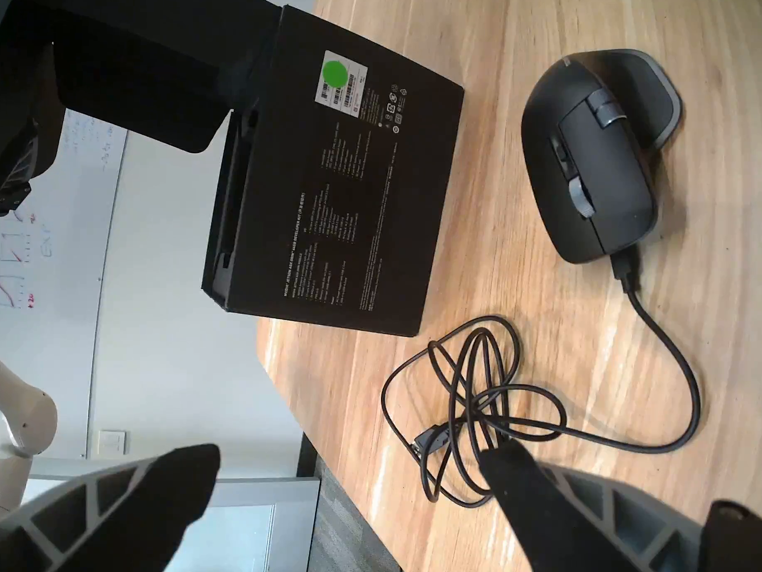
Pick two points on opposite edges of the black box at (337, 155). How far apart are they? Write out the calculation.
Actual size ≈ 20.7 cm
Edge pixels: (305, 321), (361, 36)
Size in the image = sqrt((361 - 305)^2 + (321 - 36)^2) = 290 px
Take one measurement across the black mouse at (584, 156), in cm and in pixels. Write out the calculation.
Actual size ≈ 6.4 cm
Edge pixels: (526, 166), (660, 145)
Size in the image = sqrt((660 - 526)^2 + (166 - 145)^2) = 136 px
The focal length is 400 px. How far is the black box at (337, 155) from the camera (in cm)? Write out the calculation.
Depth = focal length * actual size / size in the image = 400 * 20.7 / 290 = 28.6 cm
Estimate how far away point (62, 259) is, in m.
1.724
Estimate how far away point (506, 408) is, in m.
0.238
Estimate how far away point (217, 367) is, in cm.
208.9
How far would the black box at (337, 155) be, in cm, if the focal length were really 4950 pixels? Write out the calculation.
Depth = focal length * actual size / size in the image = 4950 * 20.7 / 290 = 353.3 cm
